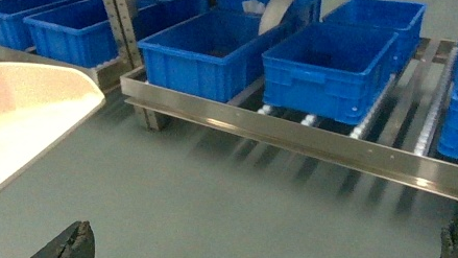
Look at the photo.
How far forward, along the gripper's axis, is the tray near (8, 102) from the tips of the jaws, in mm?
Close to 273 millimeters.
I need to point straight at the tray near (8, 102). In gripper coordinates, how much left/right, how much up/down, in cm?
It's 21.7 centimeters left and 10.7 centimeters down.
